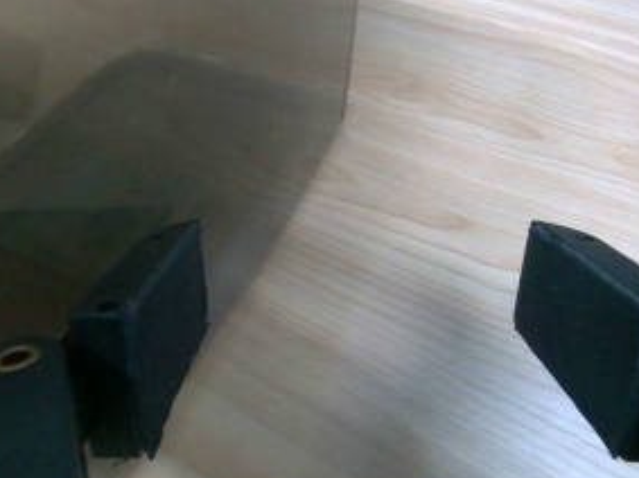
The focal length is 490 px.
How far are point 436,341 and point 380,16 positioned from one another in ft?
0.58

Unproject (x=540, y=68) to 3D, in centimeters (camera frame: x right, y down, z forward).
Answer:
(10.2, -7.9, 22.6)

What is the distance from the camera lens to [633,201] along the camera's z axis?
18.2 centimetres

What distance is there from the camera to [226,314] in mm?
157

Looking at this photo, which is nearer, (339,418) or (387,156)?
(339,418)

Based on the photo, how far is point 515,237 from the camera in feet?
0.57

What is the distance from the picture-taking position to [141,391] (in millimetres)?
70

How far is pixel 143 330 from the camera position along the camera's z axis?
0.231ft

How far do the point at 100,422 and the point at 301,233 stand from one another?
0.11m

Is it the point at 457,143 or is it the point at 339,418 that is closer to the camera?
the point at 339,418

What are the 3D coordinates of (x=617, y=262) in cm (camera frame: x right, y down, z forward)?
(5.0, 0.4, 8.3)

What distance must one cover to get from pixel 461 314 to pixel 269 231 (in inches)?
2.79

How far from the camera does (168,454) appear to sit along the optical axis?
13.4 centimetres

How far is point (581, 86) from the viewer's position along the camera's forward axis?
8.61 inches

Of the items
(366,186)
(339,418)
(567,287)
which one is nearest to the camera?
(567,287)

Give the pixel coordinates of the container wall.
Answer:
(62,131)

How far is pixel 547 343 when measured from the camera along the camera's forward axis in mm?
95

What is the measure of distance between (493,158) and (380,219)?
0.06 metres
